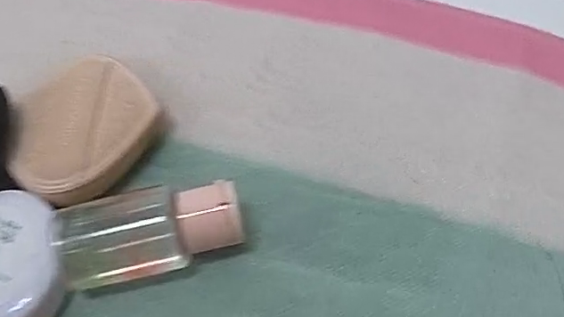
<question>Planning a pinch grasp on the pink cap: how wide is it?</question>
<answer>0.019 m</answer>
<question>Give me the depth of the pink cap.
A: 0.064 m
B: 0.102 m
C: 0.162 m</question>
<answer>C</answer>
